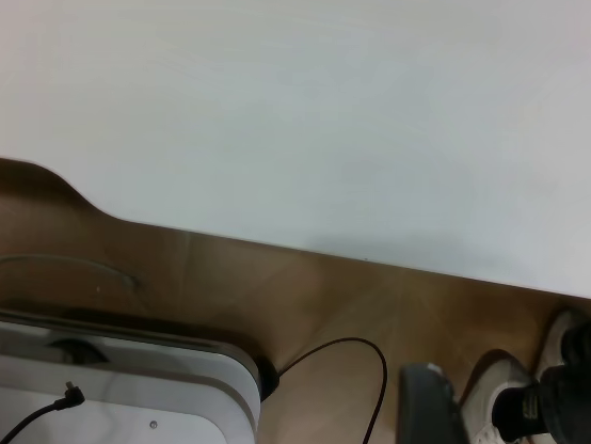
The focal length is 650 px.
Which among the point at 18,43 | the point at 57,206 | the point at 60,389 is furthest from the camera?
the point at 57,206

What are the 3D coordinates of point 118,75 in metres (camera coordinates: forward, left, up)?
(0.406, 0.110, 0.091)

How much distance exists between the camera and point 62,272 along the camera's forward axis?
3.907 feet

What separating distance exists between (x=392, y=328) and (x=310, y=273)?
0.610 feet

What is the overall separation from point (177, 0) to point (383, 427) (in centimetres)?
101.4

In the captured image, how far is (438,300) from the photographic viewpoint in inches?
48.22

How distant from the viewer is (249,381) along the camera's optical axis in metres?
0.836

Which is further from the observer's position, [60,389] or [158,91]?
[60,389]

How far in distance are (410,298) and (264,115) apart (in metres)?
0.873

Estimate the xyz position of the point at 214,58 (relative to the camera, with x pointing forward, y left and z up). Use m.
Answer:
(0.407, 0.050, 0.102)

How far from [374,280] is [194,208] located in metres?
0.844

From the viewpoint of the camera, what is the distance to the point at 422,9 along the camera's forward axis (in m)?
0.410

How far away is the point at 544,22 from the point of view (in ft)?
1.352

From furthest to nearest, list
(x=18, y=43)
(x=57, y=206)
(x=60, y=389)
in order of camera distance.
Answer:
(x=57, y=206) → (x=60, y=389) → (x=18, y=43)

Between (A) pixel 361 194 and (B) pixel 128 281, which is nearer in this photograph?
(A) pixel 361 194

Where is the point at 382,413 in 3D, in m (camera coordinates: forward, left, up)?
(1.248, -0.167, -0.368)

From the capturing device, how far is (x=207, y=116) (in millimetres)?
408

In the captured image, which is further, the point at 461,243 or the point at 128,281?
the point at 128,281

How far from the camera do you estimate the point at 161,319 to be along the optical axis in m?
1.203

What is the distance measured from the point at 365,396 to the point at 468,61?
0.936m

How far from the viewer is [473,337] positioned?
1.237 meters

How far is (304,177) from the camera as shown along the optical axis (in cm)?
41.0

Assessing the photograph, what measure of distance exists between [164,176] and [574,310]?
3.353 feet
